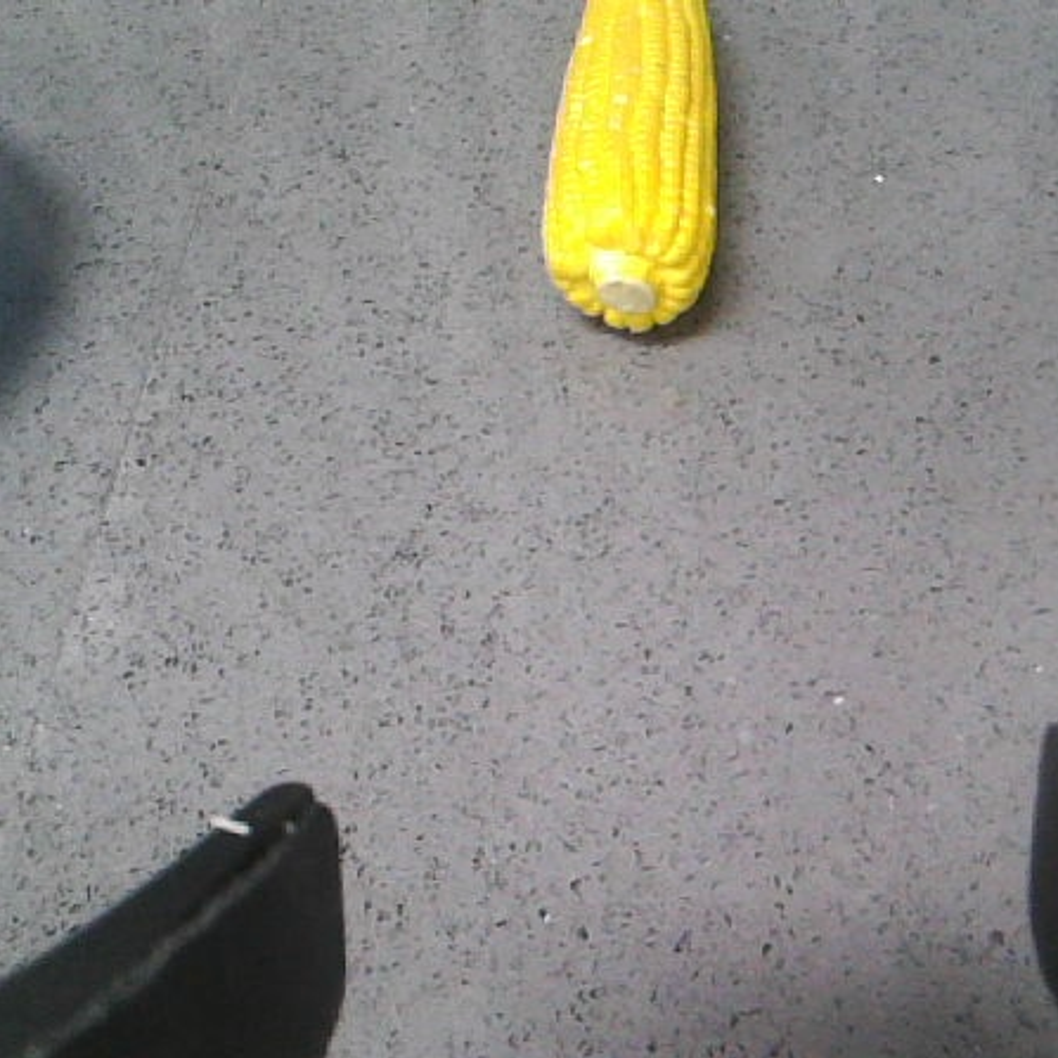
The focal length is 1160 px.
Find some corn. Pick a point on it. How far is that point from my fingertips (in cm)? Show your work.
Where the fingertips would meet: pixel (701, 860), depth ≈ 11.7 cm
Corn: pixel (628, 211), depth ≈ 33.0 cm
Ahead = object depth − fingertip depth = 33.0 − 11.7 = 21.3 cm
Right of the fingertips ≈ -1.5 cm
Down from the fingertips ≈ -12.5 cm
Straight-line distance = √(ahead² + right² + down²) = √(21.3² + (-1.5)² + (-12.5)²) = 24.7 cm
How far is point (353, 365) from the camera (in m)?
0.354
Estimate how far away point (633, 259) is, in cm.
33.1
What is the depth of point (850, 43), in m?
0.443
